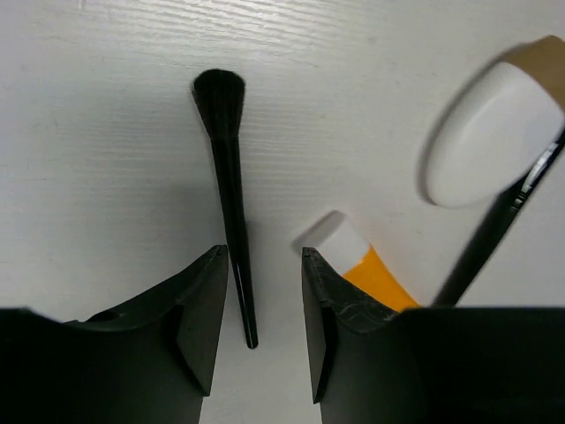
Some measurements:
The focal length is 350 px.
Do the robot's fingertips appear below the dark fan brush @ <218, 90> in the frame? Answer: yes
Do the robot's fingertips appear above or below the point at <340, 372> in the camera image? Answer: above
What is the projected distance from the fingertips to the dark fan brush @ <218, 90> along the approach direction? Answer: 6.6 centimeters
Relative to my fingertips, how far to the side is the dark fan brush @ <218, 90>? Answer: 2.2 centimeters to the left
